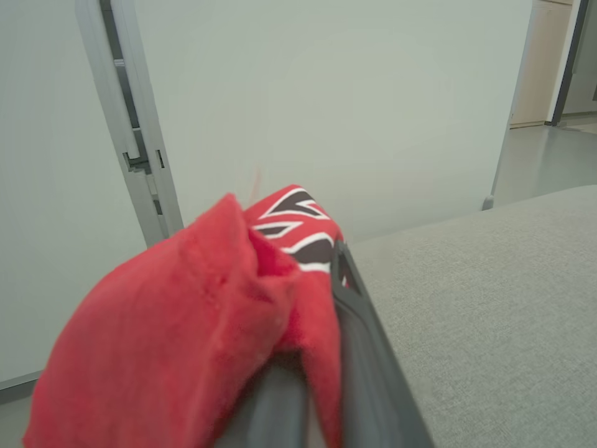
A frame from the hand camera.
Query: What is the direct line distance between pixel (539, 107) and pixel (10, 210)? Give it in inches.
Result: 174.9
Query: Camera distance of pixel (572, 414)? Give it in inches.
Result: 9.1
Query: I'm trying to tell which is farther from the camera, pixel (10, 210) or pixel (539, 107).
Result: pixel (539, 107)
Query: Pixel (448, 224) — depth? Give it in inches.
Result: 21.8
